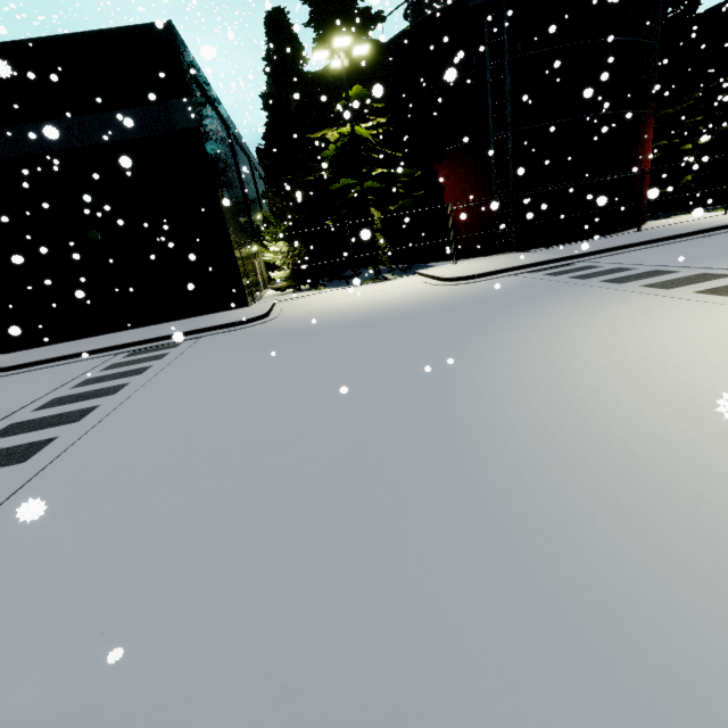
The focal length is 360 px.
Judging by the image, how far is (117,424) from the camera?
653cm

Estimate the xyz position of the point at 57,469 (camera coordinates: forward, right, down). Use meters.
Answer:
(5.30, -4.46, 1.53)

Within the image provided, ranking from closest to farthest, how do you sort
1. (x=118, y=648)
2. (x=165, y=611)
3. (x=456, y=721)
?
(x=456, y=721)
(x=118, y=648)
(x=165, y=611)

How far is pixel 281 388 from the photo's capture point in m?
6.83

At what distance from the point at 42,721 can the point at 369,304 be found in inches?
494

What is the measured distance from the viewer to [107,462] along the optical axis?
5.22 m

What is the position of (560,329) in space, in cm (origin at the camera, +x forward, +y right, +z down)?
(728, 393, -69)

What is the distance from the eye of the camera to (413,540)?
9.70 feet

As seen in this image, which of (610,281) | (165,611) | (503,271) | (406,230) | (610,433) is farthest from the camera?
(406,230)

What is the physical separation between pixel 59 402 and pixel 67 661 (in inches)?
319

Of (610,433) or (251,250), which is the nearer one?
(610,433)

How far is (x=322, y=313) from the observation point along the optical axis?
13625 mm

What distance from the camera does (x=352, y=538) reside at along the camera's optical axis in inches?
122

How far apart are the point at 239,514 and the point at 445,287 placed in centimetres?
1246

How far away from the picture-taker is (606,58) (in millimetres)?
17906

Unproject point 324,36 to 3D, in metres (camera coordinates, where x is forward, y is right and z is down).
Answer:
(17.41, -1.88, -15.64)

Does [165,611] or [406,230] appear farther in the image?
[406,230]

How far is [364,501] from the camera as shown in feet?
11.5

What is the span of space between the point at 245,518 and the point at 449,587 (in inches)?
81.2

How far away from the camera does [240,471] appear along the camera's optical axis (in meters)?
4.39

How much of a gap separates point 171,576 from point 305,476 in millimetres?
1481

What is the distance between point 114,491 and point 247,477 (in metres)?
1.71

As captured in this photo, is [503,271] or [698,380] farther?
[503,271]
